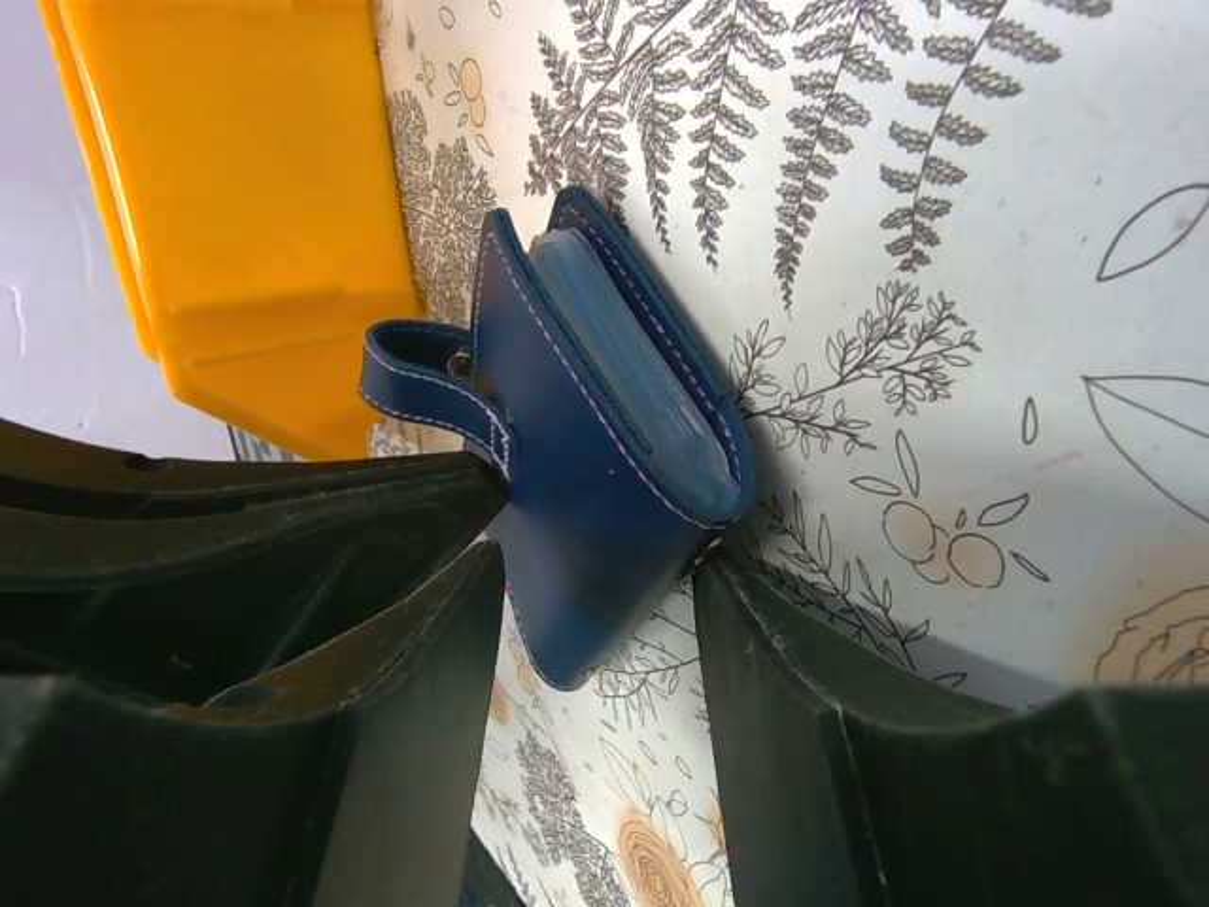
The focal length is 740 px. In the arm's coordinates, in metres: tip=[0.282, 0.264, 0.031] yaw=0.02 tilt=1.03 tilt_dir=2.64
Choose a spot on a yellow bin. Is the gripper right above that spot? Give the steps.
Yellow bin: pixel (229, 114)
Going straight down, the gripper lands at: (598, 559)
Gap right in the picture ≈ -0.132 m
Gap up in the picture ≈ 0.083 m
Picture right, in the arm's axes = (cos(yaw), sin(yaw)) = (cos(0.02), sin(0.02)) = (1.000, 0.020)
Picture up, in the arm's axes = (-sin(yaw), cos(yaw)) = (-0.020, 1.000)
Move = gap right * picture right + gap up * picture up = -0.132 * (1.000, 0.020) + 0.083 * (-0.020, 1.000) = (-0.134, 0.080) m
Target = tip + move = (0.282, 0.264) + (-0.134, 0.080) = (0.148, 0.344) m
Distance to move = sqrt((-0.134)^2 + 0.080^2) = 0.156 m
Lined up (within 0.02 m)? 0.156 >= 0.02, so no
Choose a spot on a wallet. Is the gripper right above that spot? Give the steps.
Wallet: pixel (580, 386)
Going straight down, the gripper lands at: (598, 559)
Gap right in the picture ≈ 0.001 m
Gap up in the picture ≈ 0.037 m
Picture right, in the arm's axes = (cos(yaw), sin(yaw)) = (cos(0.02), sin(0.02)) = (1.000, 0.020)
Picture up, in the arm's axes = (-sin(yaw), cos(yaw)) = (-0.020, 1.000)
Move = gap right * picture right + gap up * picture up = 0.001 * (1.000, 0.020) + 0.037 * (-0.020, 1.000) = (0.000, 0.037) m
Target = tip + move = (0.282, 0.264) + (0.000, 0.037) = (0.282, 0.301) m
Distance to move = sqrt(0.000^2 + 0.037^2) = 0.037 m
Lined up (within 0.02 m)? 0.037 >= 0.02, so no
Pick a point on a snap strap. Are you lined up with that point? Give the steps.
Snap strap: pixel (418, 363)
Going straight down, the gripper lands at: (598, 559)
Gap right in the picture ≈ -0.063 m
Gap up in the picture ≈ 0.026 m
Picture right, in the arm's axes = (cos(yaw), sin(yaw)) = (cos(0.02), sin(0.02)) = (1.000, 0.020)
Picture up, in the arm's axes = (-sin(yaw), cos(yaw)) = (-0.020, 1.000)
Move = gap right * picture right + gap up * picture up = -0.063 * (1.000, 0.020) + 0.026 * (-0.020, 1.000) = (-0.064, 0.025) m
Target = tip + move = (0.282, 0.264) + (-0.064, 0.025) = (0.218, 0.289) m
Distance to move = sqrt((-0.064)^2 + 0.025^2) = 0.069 m
Lined up (within 0.02 m)? 0.069 >= 0.02, so no
